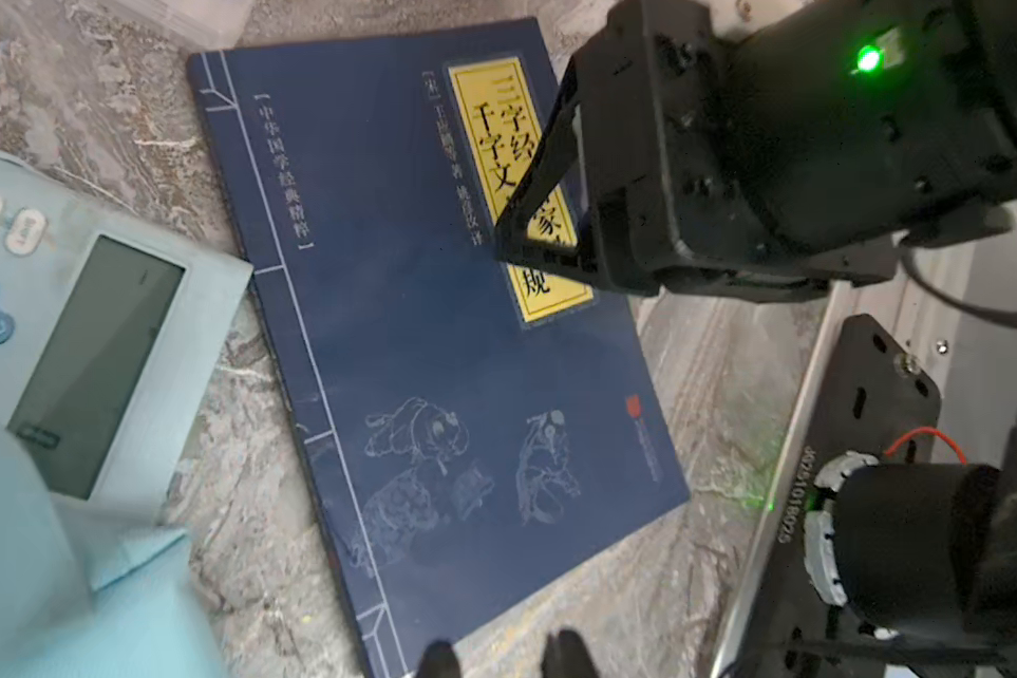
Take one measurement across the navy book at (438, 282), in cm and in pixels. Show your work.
Actual size ≈ 18.7 cm
Edges: (367, 39), (529, 594)
Size in pixels = √((529 - 367)² + (594 - 39)²) = 578 px
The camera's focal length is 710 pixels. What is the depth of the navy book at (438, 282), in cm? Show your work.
Depth = focal length · actual size / size in pixels = 710 · 18.7 / 578 = 23.0 cm
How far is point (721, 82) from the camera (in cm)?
17.4
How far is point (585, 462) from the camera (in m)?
0.26
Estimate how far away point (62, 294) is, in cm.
18.2
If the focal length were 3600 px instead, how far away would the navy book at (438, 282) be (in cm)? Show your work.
Depth = focal length · actual size / size in pixels = 3600 · 18.7 / 578 = 116.5 cm
